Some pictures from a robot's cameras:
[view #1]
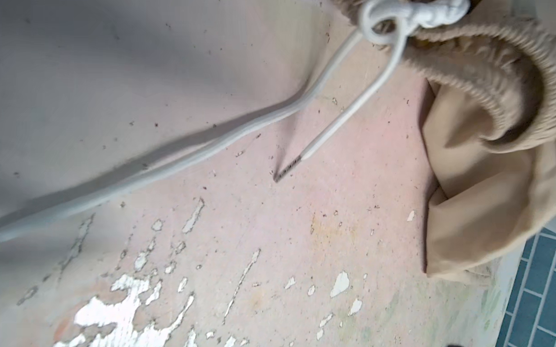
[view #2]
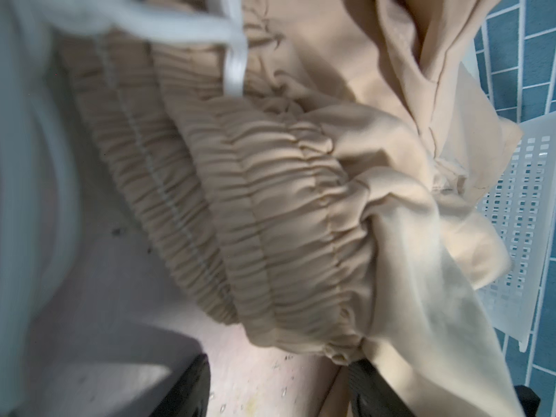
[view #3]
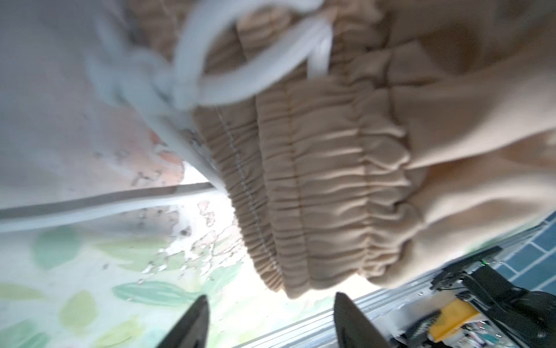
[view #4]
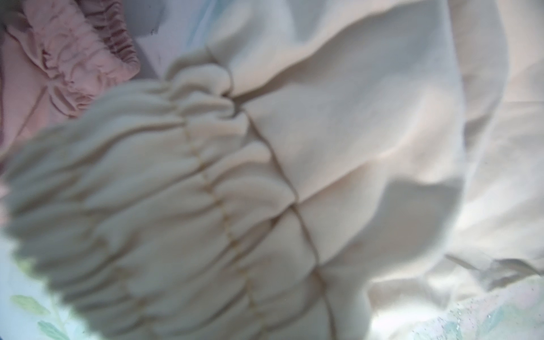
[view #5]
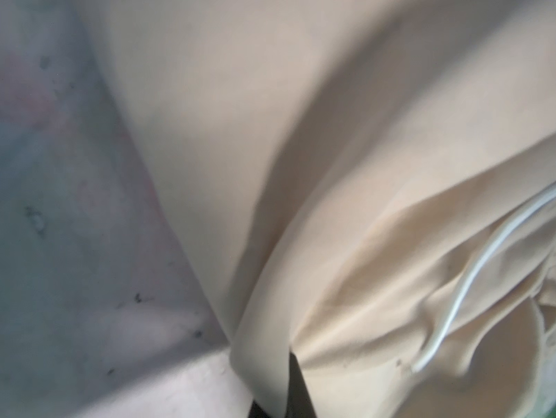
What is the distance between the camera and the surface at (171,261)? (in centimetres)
8.4 centimeters

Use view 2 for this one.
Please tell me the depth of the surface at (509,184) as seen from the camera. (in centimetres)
36.9 centimeters

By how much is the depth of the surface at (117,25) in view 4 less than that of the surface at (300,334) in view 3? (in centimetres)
19.9 centimeters

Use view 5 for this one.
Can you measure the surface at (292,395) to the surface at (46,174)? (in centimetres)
9.3 centimeters

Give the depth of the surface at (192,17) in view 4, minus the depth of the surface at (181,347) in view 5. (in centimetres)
4.8 centimeters

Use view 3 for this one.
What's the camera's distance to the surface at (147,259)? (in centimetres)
10.6 centimeters

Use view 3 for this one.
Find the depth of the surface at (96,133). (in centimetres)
6.6 centimeters

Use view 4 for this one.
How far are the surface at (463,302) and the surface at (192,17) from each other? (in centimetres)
42.8 centimeters

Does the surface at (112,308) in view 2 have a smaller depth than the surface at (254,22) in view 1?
yep

